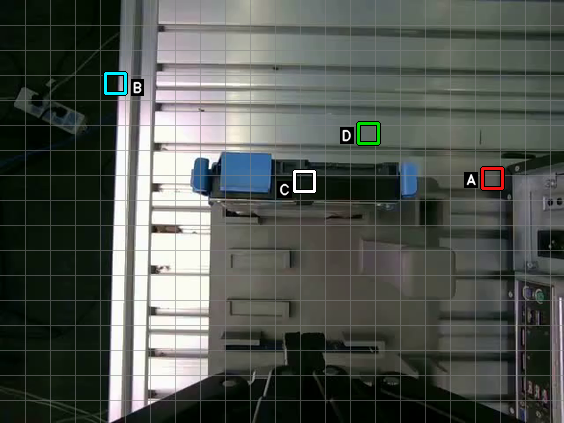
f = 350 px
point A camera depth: 13 inches
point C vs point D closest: point C
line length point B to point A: 48 inches
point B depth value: 47 inches
